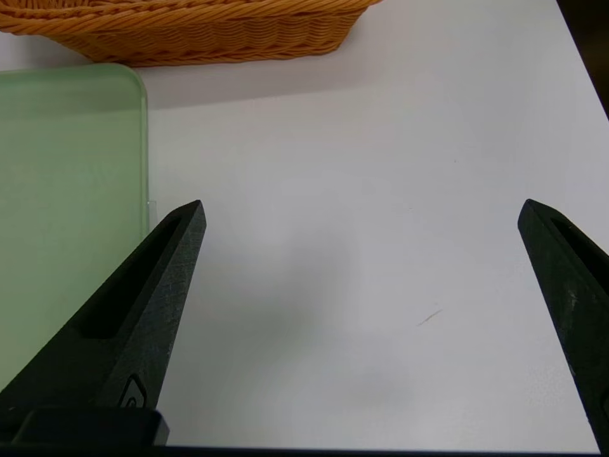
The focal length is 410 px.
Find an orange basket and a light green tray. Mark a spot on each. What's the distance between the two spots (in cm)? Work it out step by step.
Orange basket: pixel (131, 32), depth ≈ 29.8 cm
Light green tray: pixel (32, 135), depth ≈ 33.4 cm
Offset across the image ≈ 11.9 cm
Depth offset = 33.4 − 29.8 = 3.6 cm
Distance = √(offset across the image² + depth offset²) = √(11.9² + 3.6²) = 12.4 cm
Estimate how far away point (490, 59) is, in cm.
38.7
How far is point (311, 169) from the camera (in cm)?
33.9
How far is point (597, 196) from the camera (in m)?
0.341
